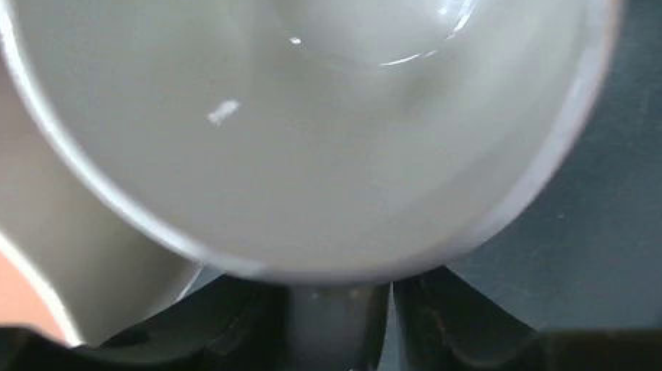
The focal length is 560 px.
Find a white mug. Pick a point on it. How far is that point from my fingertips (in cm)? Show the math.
Where the fingertips would meet: pixel (348, 236), depth ≈ 14.9 cm
White mug: pixel (314, 44), depth ≈ 13.9 cm
Forward = object depth − fingertip depth = 13.9 − 14.9 = -1.0 cm
Right of the fingertips ≈ -0.8 cm
Down from the fingertips ≈ -4.9 cm
Distance = √(forward² + right² + down²) = √((-1.0)² + (-0.8)² + (-4.9)²) = 5.1 cm
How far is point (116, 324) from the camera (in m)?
0.105
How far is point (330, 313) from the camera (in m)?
0.112
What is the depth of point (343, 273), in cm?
8.7
